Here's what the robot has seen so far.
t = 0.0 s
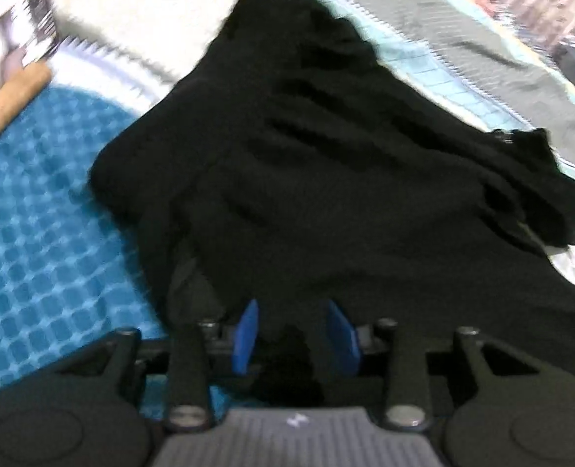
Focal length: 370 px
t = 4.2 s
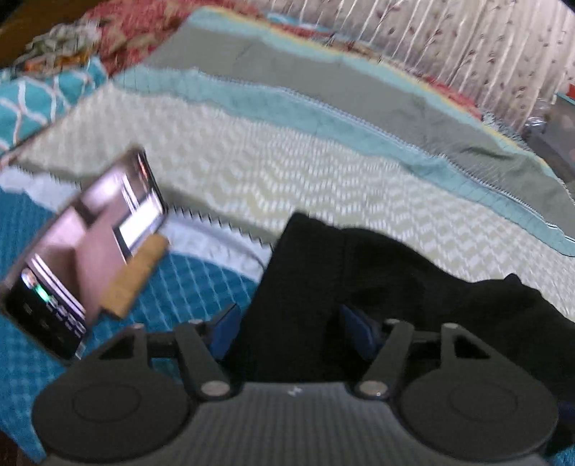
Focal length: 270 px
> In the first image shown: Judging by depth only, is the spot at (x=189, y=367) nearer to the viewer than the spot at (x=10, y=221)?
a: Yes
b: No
a
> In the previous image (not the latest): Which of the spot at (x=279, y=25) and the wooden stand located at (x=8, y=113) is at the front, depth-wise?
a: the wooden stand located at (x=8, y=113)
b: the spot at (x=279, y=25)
a
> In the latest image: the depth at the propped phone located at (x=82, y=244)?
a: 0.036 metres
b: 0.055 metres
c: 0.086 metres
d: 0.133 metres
d
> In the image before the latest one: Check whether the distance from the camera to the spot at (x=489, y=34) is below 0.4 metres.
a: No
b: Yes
a
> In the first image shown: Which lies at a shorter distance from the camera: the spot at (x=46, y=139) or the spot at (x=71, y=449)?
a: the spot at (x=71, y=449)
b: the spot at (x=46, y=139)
a
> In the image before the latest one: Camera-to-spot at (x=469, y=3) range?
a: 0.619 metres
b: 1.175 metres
a
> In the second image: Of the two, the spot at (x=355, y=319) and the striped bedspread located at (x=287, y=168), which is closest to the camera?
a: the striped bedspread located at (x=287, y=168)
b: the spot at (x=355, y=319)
b
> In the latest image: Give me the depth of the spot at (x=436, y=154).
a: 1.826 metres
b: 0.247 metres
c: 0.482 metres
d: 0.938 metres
c
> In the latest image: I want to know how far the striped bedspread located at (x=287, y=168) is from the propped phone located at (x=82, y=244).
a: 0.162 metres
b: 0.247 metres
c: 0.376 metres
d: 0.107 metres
b
